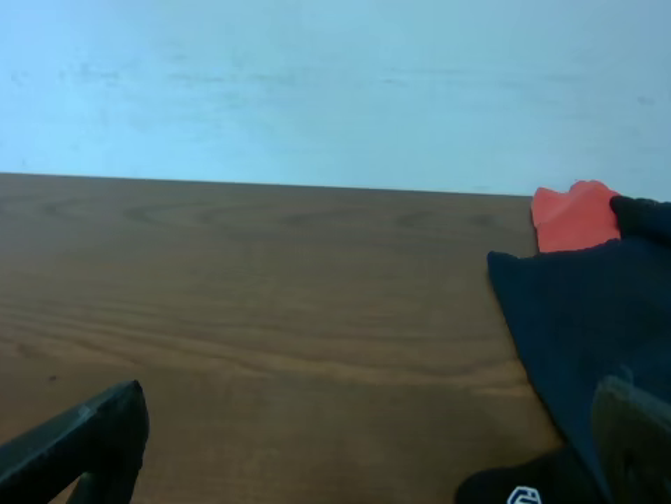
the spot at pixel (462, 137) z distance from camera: 556 mm
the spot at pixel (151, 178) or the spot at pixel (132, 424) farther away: the spot at pixel (151, 178)
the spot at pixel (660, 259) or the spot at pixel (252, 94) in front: the spot at pixel (660, 259)
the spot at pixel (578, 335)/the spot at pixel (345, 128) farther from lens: the spot at pixel (345, 128)
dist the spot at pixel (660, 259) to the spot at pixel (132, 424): 413 mm
